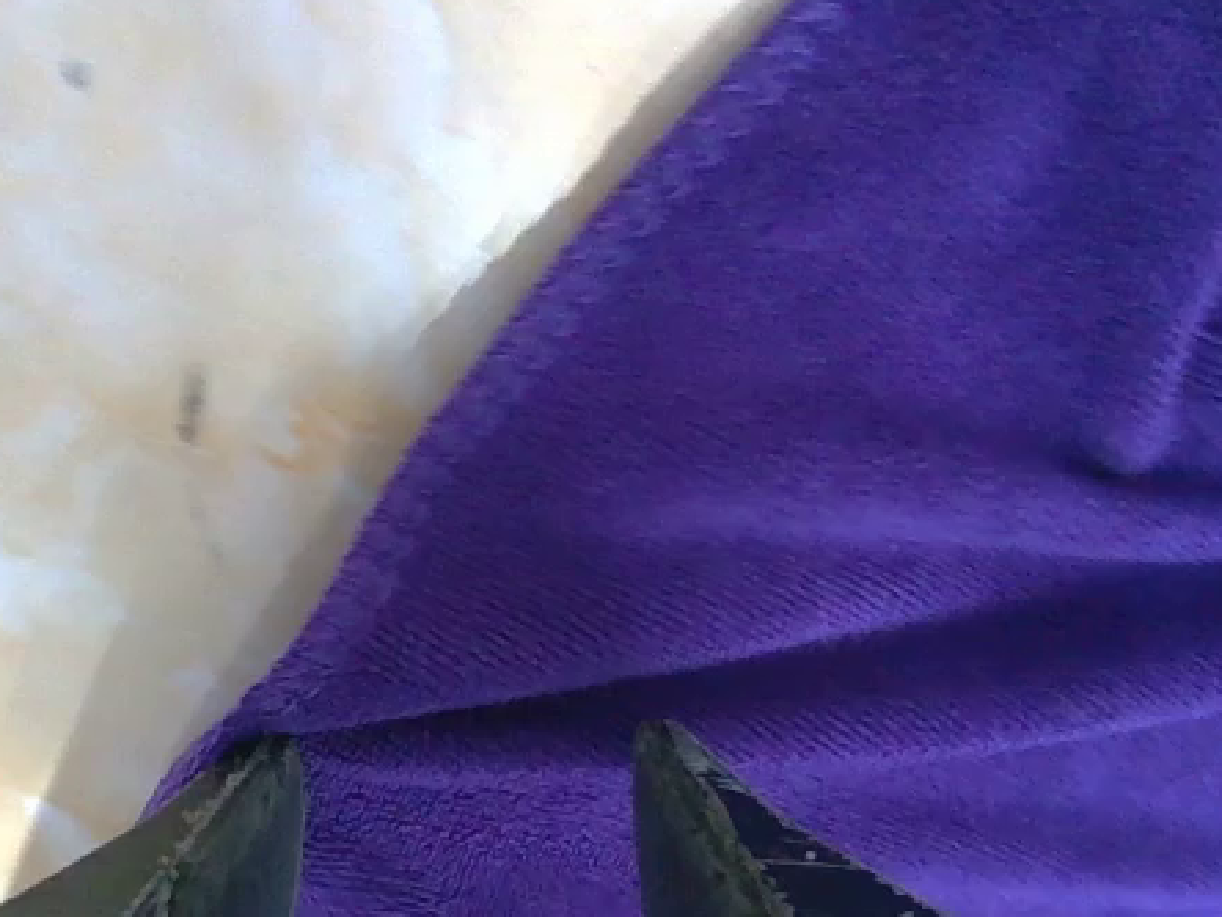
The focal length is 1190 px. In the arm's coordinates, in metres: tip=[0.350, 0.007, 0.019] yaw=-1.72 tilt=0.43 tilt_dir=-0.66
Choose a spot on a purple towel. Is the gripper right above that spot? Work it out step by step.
Purple towel: pixel (1014, 458)
Spot straight below the gripper: (457, 736)
Offset right in the image ≈ 0.072 m
Offset up in the image ≈ 0.032 m
Image right, in the arm's axes = (cos(yaw), sin(yaw)) = (cos(-1.72), sin(-1.72)) = (-0.149, -0.989)
Image up, in the arm's axes = (-sin(yaw), cos(yaw)) = (0.989, -0.149)
Move = offset right · image right + offset up · image up = 0.072 · (-0.149, -0.989) + 0.032 · (0.989, -0.149) = (0.021, -0.076) m
New position = tip + move = (0.350, 0.007) + (0.021, -0.076) = (0.371, -0.069) m
Length of the move = √(0.021² + (-0.076)²) = 0.079 m
Lined up (within 0.02 m)? 0.079 ≥ 0.02, so no
